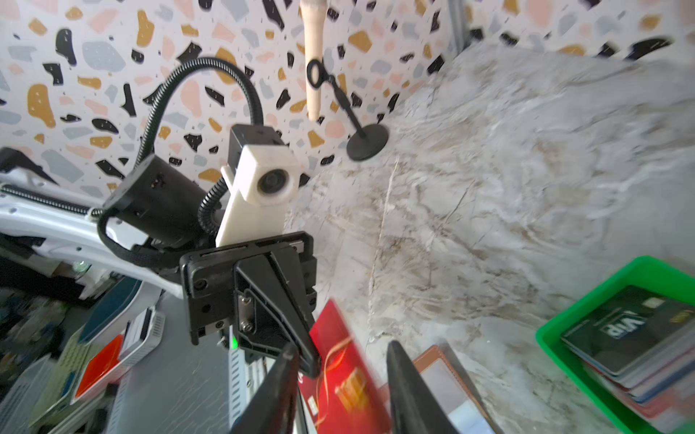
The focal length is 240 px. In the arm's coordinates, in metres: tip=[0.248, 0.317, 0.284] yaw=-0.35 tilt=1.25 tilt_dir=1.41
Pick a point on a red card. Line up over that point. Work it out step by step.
Red card: pixel (341, 396)
Going straight down, the gripper lands at: (357, 361)
Error right in the picture ≈ -0.017 m
Error up in the picture ≈ -0.008 m
Picture right, in the arm's axes = (cos(yaw), sin(yaw)) = (cos(-0.35), sin(-0.35)) = (0.939, -0.343)
Picture up, in the arm's axes = (-sin(yaw), cos(yaw)) = (0.343, 0.939)
Move = error right * picture right + error up * picture up = -0.017 * (0.939, -0.343) + (-0.008) * (0.343, 0.939) = (-0.019, -0.002) m
Target = tip + move = (0.248, 0.317) + (-0.019, -0.002) = (0.229, 0.315) m
Length of the move = sqrt((-0.019)^2 + (-0.002)^2) = 0.019 m
Lined up already (within 0.02 m)? 0.019 < 0.02, so yes
